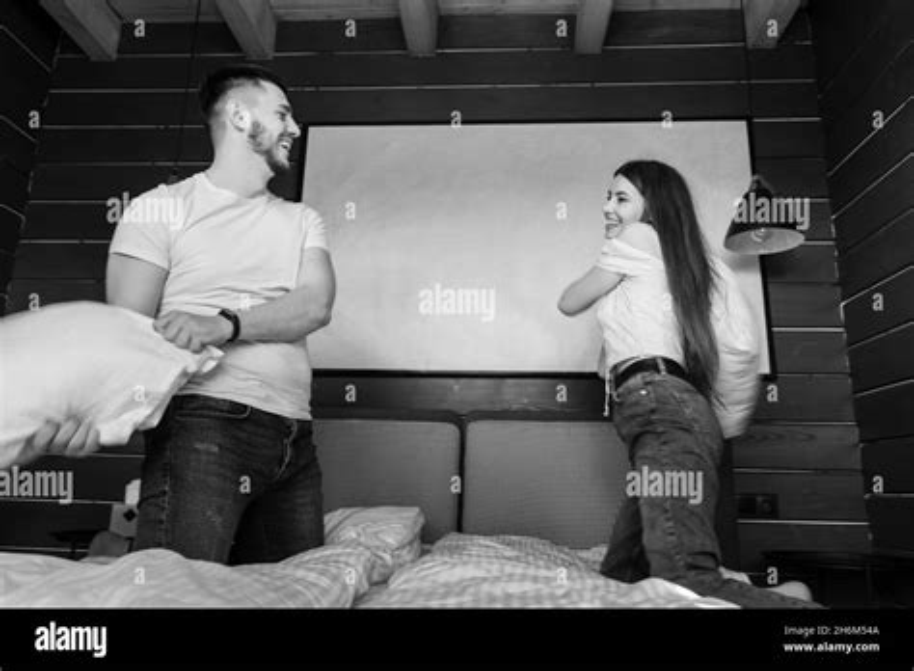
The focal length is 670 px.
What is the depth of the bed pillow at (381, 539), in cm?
148.6
